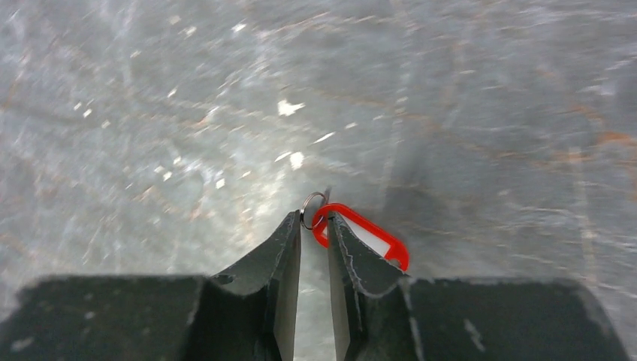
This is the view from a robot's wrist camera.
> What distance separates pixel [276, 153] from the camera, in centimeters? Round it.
~16 cm
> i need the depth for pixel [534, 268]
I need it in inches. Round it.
~5 in
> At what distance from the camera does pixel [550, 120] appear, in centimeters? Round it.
~13 cm
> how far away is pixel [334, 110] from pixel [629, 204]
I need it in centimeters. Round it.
~12 cm
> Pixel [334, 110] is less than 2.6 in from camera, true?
No
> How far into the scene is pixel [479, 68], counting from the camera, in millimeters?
~134 mm
